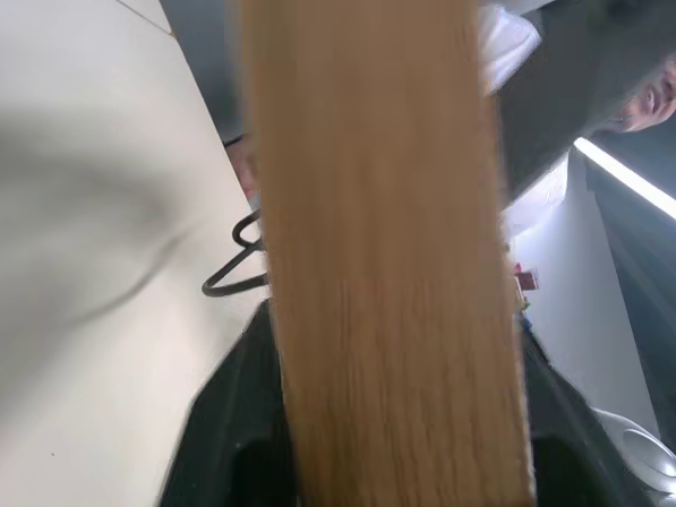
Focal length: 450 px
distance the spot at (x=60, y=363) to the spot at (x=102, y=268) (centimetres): 7
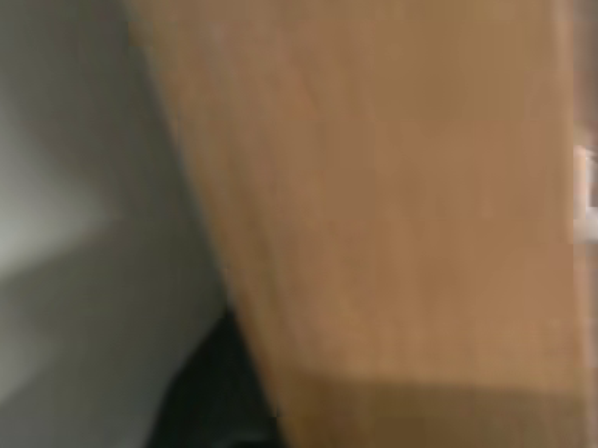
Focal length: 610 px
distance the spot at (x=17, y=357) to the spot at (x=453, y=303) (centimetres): 5
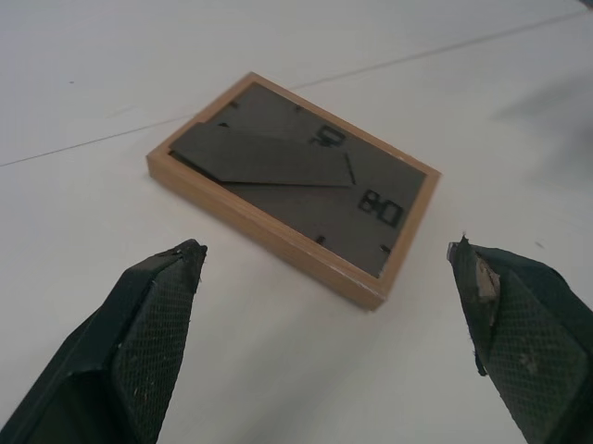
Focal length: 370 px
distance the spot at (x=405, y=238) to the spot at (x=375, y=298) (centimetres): 4
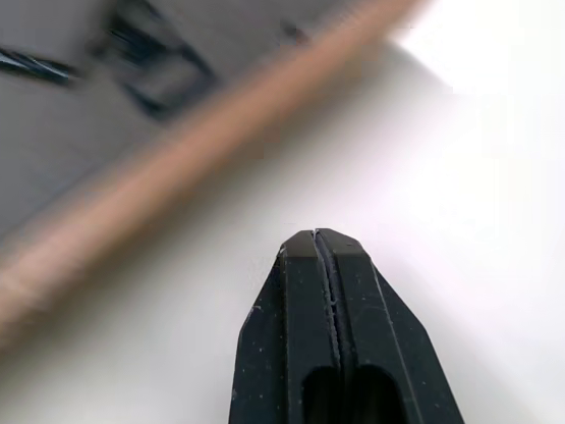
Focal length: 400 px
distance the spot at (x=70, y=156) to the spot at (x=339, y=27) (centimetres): 8
